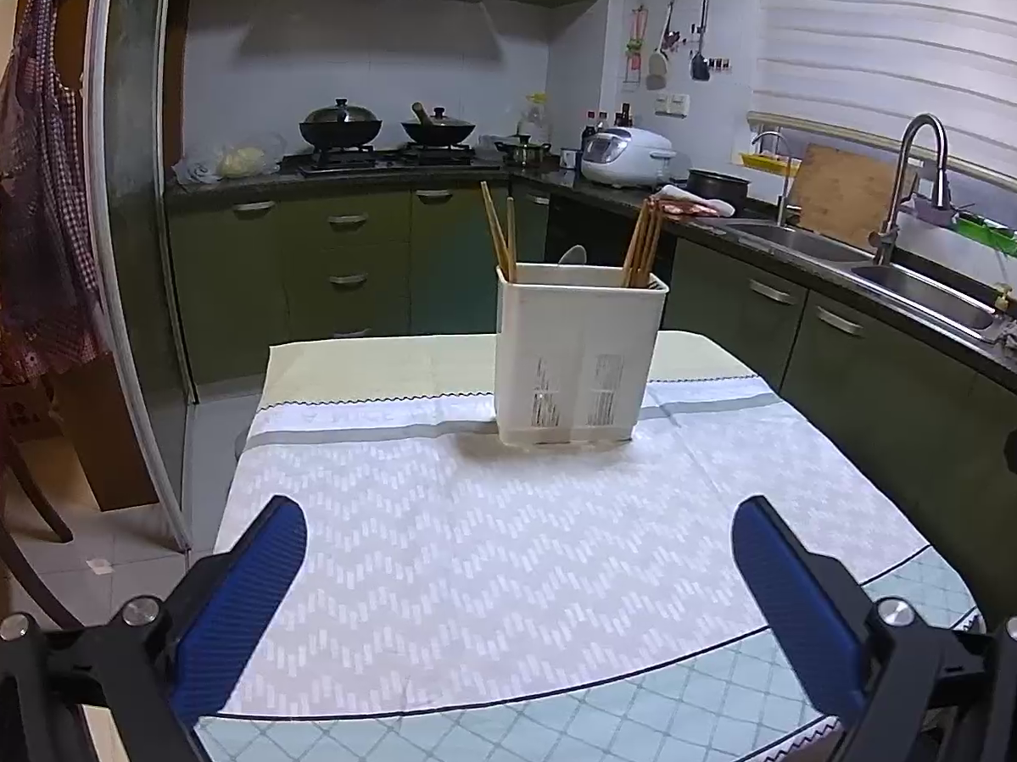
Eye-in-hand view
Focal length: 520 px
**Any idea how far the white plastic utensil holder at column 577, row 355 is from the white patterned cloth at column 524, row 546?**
168 mm.

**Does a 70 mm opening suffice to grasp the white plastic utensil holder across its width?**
No.

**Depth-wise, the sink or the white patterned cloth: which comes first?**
The white patterned cloth.

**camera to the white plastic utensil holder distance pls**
447 mm.

